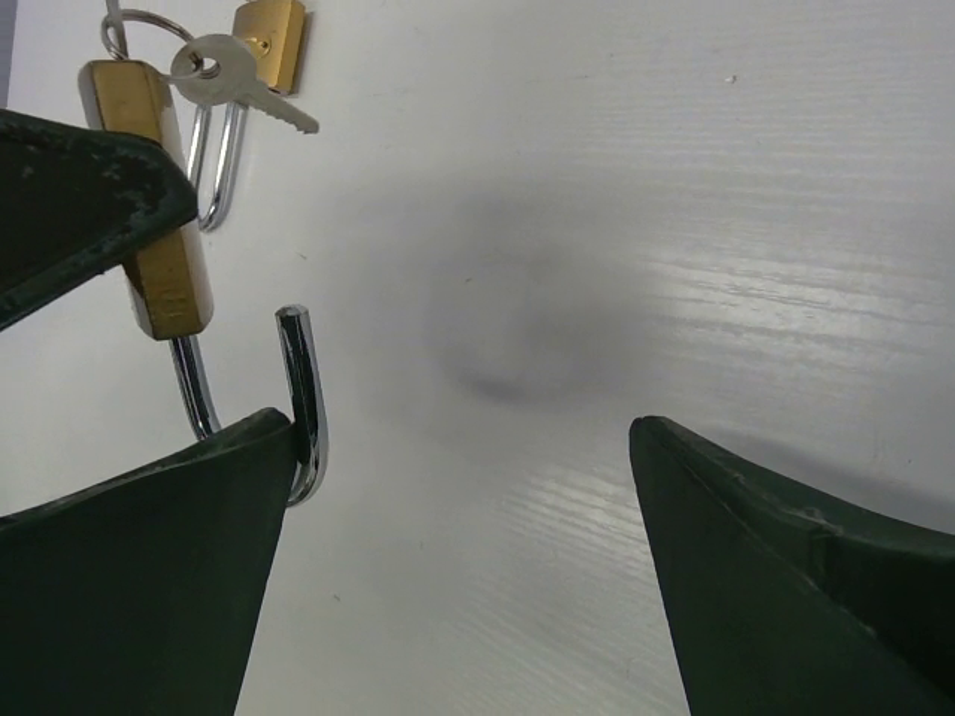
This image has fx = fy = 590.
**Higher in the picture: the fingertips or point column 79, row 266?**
Point column 79, row 266

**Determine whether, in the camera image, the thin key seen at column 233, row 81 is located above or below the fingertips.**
Above

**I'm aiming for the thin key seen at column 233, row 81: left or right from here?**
Left

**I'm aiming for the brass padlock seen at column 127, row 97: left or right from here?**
Left

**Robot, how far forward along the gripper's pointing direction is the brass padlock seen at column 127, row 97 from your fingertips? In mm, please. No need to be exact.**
About 17 millimetres

